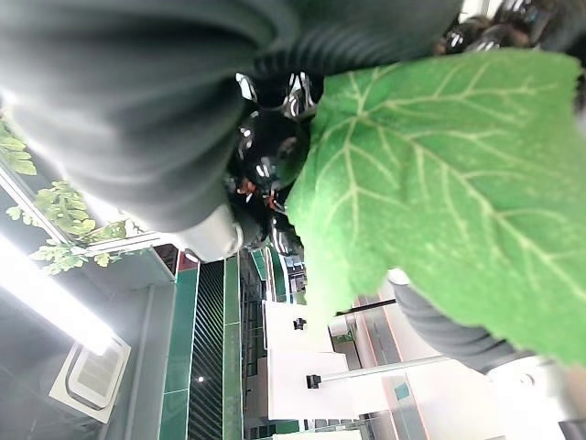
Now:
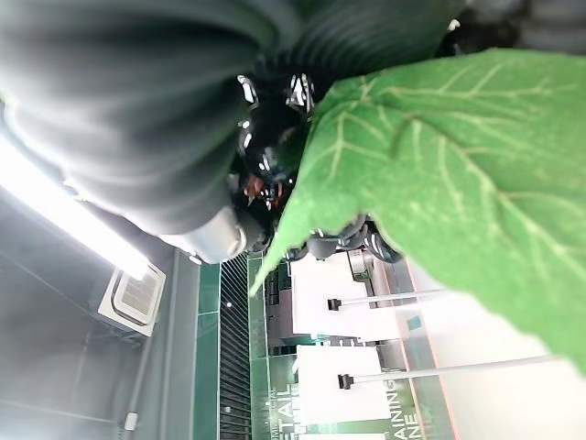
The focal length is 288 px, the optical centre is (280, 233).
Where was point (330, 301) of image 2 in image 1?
[309, 377]
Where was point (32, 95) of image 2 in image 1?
on the gripper
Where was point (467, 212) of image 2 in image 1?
moved
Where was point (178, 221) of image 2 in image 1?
on the gripper
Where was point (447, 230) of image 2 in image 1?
moved
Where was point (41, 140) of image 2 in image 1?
on the gripper
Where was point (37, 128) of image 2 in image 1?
on the gripper
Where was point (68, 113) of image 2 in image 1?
on the gripper
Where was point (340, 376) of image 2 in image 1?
out of view
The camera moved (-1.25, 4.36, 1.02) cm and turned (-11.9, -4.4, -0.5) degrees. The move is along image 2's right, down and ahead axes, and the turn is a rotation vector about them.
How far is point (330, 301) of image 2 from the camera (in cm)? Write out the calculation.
In image 1: (309, 377)
Lens distortion: small
Corrected for the turn = (309, 377) rotated by (11.9, 4.4, 0.5) degrees = (328, 310)
Shift in y = 310 - 301 = 9 px, too small to triangulate
Depth by eye: about 130.7 cm
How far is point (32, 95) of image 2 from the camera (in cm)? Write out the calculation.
In image 1: it moves with the camera, so can't triangulate
Depth by eye: about 4.8 cm
